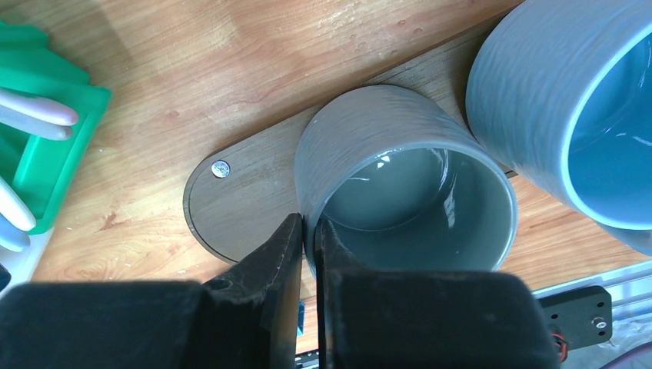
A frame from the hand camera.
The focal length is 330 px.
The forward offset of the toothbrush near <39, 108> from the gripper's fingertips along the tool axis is 0.050 metres.
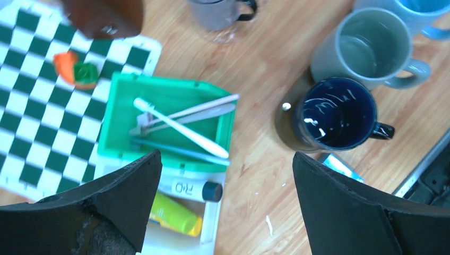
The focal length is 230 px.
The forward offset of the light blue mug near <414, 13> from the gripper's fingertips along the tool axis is 0.198 metres.
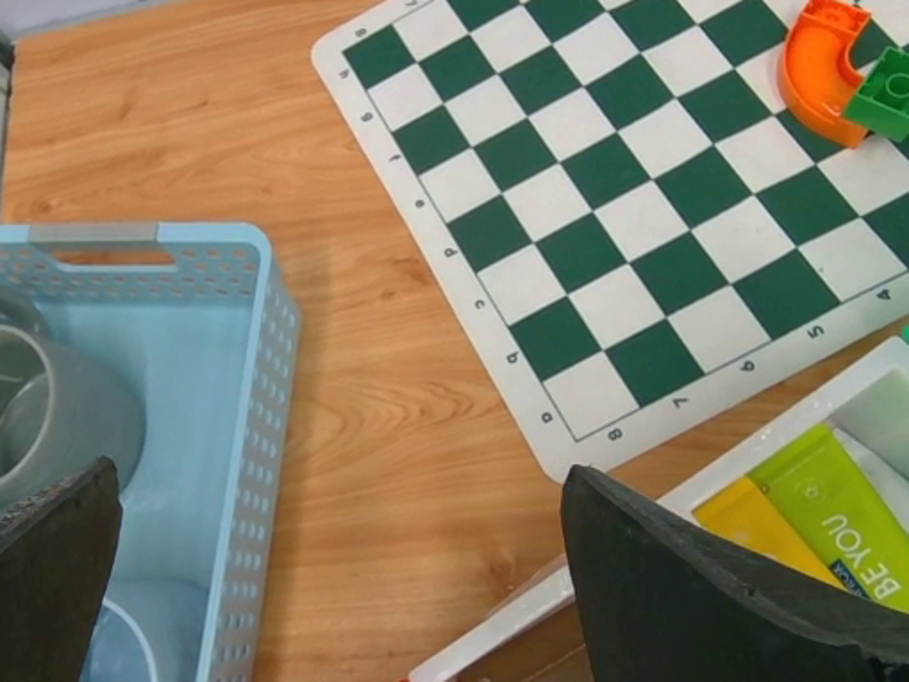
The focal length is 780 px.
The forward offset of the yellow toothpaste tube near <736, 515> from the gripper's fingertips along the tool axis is 0.098 metres.
